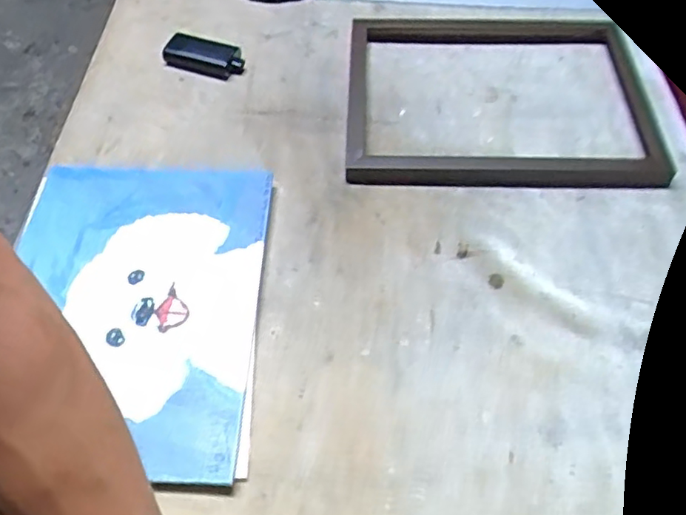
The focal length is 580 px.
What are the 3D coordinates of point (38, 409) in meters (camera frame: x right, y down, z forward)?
(-0.126, 0.063, 0.241)

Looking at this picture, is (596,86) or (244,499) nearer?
(244,499)

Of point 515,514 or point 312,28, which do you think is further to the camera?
point 312,28

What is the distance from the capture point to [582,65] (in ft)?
2.345

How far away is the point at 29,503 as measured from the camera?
25.3 centimetres

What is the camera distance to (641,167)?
1.946 feet

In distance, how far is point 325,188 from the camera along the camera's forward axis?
1.988 ft

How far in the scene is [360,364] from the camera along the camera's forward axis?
0.493m

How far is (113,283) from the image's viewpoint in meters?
0.520

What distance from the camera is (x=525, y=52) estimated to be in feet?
2.392

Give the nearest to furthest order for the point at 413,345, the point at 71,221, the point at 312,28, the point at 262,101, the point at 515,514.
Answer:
the point at 515,514 → the point at 413,345 → the point at 71,221 → the point at 262,101 → the point at 312,28

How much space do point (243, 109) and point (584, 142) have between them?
1.264ft

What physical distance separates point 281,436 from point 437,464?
12.3 cm

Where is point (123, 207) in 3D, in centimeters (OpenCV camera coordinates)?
(-21.3, -4.8, 56.3)

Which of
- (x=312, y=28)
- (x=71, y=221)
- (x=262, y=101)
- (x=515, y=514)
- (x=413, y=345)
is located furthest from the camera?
(x=312, y=28)

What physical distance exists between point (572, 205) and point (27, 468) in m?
0.531

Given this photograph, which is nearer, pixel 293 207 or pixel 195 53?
pixel 293 207

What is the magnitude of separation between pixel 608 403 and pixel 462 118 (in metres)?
0.354

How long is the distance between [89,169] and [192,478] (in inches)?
13.31

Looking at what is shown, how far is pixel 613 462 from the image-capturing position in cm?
44.6

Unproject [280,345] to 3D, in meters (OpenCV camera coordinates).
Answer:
(-0.053, 0.076, 0.499)

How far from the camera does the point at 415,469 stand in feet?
1.448

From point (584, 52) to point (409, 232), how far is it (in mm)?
360
